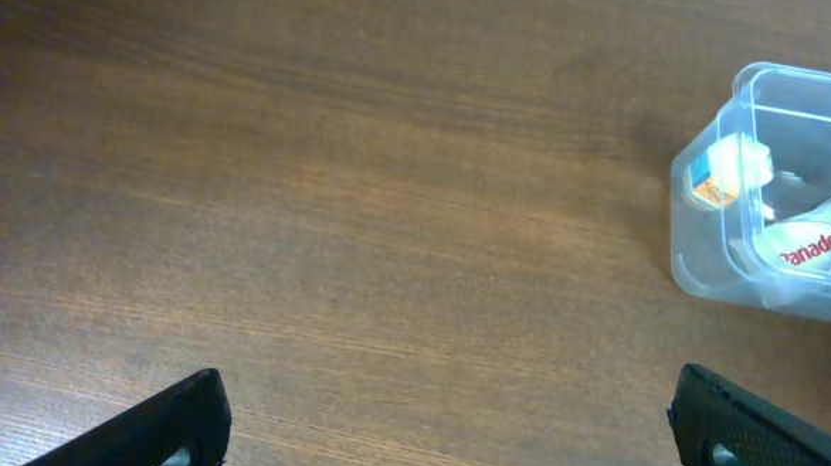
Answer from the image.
Operator: Distance of the container @ (804, 136) from the lens? (in cm) Tell me briefly.
Robot: The container @ (804, 136) lies at roughly 32.1 cm from the camera.
Operator: My fingers vs the container @ (804, 136): how far apart, left to right? (in cm) Use a full sentence.
Robot: The sideways correction needed to align the end effector with the container @ (804, 136) is 24.5 cm right.
